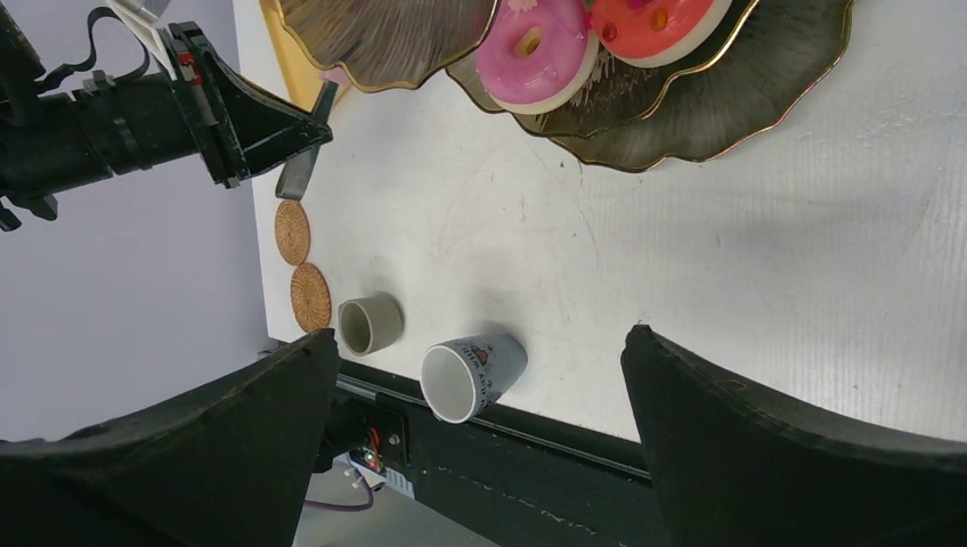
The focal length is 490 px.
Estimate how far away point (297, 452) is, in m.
0.116
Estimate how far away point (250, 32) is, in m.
0.740
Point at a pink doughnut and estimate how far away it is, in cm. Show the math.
Pixel: (538, 48)
Edge pixels: (476, 57), (595, 57)
Size in pixels = 595 - 476 = 119 px
True size ~ 6.3 cm
Depth = focal length * true size / size in pixels = 490 * 6.3 / 119 = 25.9 cm
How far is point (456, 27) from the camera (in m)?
0.154
